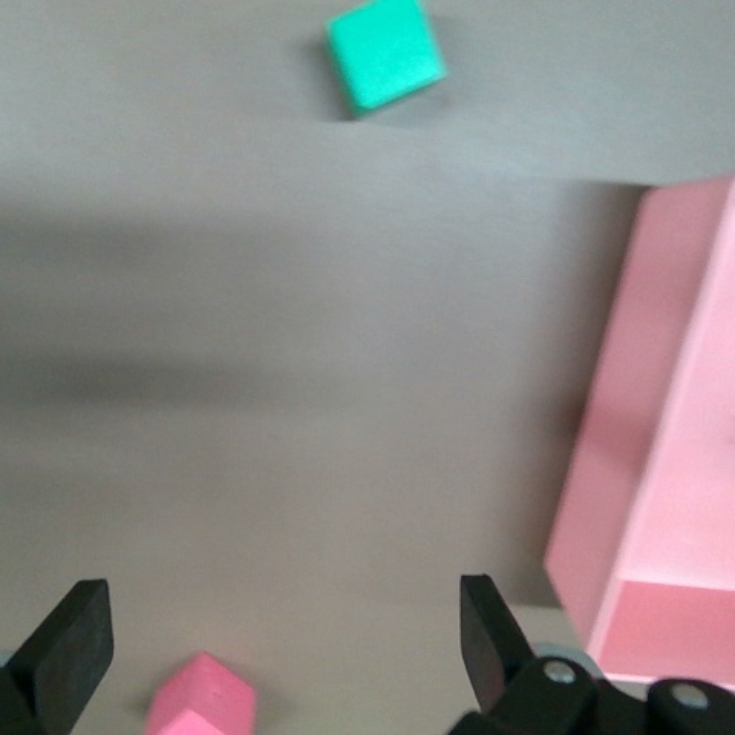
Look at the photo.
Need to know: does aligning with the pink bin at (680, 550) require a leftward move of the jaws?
No

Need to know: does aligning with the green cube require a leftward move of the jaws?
No

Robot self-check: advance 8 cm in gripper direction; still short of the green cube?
Yes

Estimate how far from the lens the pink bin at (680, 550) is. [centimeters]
47.9 cm

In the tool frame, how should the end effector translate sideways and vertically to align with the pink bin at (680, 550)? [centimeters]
Right: 30.3 cm; down: 12.3 cm

